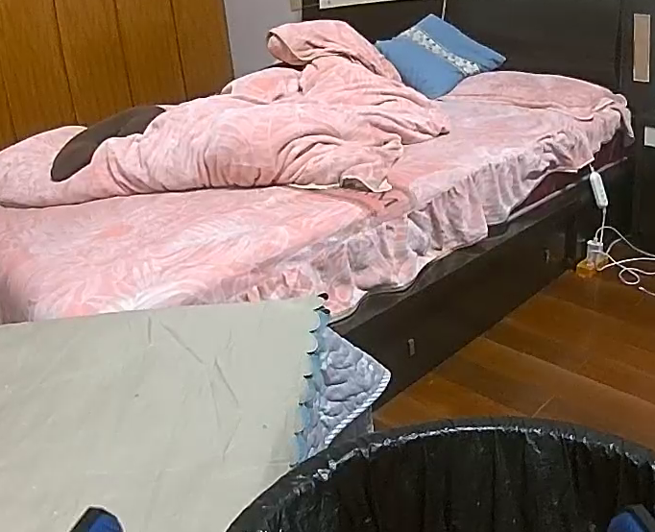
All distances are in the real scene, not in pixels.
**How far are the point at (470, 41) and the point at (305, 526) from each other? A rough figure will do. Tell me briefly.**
I'd say 230cm.

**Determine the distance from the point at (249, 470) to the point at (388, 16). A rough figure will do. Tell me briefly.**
I get 261cm.

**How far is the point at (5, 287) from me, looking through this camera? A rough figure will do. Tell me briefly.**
Roughly 112cm.

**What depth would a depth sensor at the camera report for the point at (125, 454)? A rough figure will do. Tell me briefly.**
The camera is 46cm from the point at (125, 454).

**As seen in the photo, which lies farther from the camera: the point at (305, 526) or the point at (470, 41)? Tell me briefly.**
My answer is the point at (470, 41).

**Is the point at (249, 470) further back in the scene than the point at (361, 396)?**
no

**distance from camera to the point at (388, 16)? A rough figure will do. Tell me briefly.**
The camera is 263cm from the point at (388, 16).

